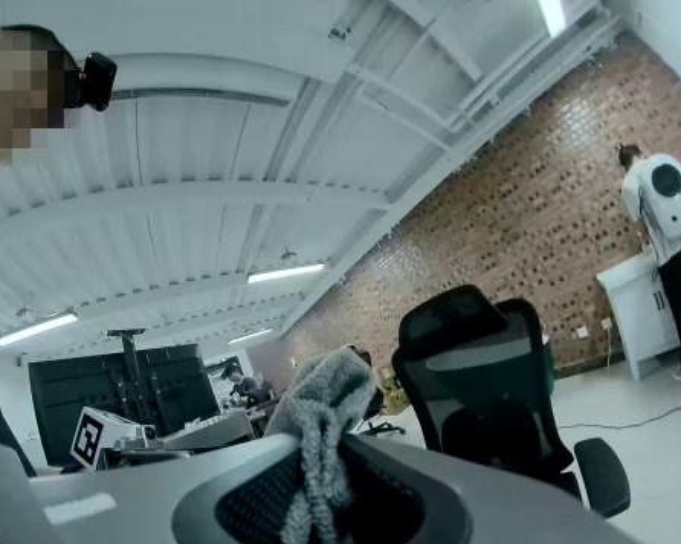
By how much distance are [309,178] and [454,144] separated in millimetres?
1613

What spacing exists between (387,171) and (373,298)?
6.022 ft

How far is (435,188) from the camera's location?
271.8 centimetres

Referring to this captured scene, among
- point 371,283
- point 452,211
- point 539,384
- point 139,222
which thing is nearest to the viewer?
point 539,384

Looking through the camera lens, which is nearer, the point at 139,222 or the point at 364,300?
the point at 139,222

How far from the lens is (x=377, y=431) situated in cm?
241.7

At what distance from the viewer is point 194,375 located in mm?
1409

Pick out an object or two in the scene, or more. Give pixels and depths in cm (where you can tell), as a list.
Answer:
- grey knitted cloth (315, 463)
- chair (489, 387): 58.9 cm

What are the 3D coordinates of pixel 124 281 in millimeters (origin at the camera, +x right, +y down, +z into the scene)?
(-2651, -5, 2219)

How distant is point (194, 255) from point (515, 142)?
12.263ft

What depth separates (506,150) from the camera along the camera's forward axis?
2.03 m

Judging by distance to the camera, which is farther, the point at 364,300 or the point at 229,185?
the point at 364,300

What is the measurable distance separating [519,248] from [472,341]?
2001 millimetres

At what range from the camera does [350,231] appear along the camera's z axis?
3.78m

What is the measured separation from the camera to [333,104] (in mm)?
1776

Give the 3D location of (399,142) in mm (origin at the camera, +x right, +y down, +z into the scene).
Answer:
(645, -1441, 2463)

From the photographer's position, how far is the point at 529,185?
1907 millimetres

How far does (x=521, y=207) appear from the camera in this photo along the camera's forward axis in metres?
1.99
